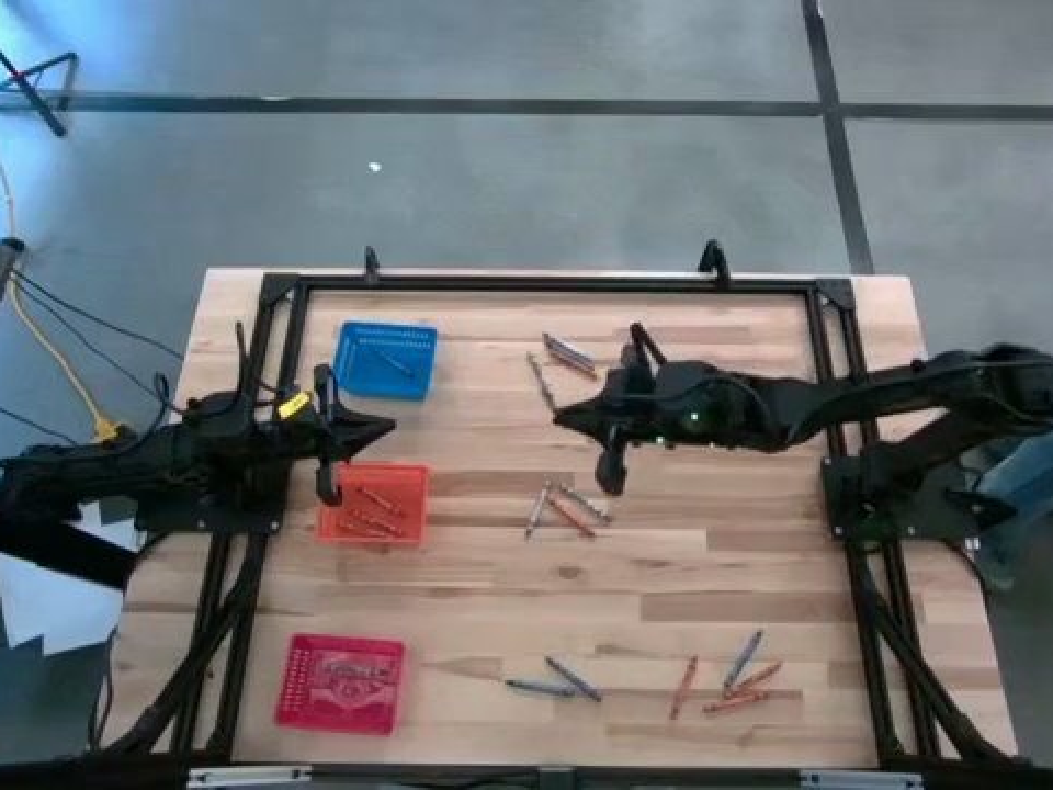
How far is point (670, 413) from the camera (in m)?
0.784
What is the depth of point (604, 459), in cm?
77.9
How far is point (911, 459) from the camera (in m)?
0.850
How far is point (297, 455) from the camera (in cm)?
87.1
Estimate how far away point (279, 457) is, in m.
0.868
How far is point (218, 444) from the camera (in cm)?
80.1
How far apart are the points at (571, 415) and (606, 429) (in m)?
0.053
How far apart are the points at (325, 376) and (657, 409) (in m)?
0.423
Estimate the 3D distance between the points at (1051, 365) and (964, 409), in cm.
9.6
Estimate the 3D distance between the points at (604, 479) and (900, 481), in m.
0.401
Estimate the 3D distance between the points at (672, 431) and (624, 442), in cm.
5.9
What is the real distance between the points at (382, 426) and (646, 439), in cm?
33.4
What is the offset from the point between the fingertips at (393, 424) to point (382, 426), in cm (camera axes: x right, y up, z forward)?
-1.2, -0.2, -1.0
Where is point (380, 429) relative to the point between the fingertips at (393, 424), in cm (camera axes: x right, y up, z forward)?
-1.4, -0.5, -1.2
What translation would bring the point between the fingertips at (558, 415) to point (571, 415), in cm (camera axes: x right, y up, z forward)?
1.6, 0.1, -1.9
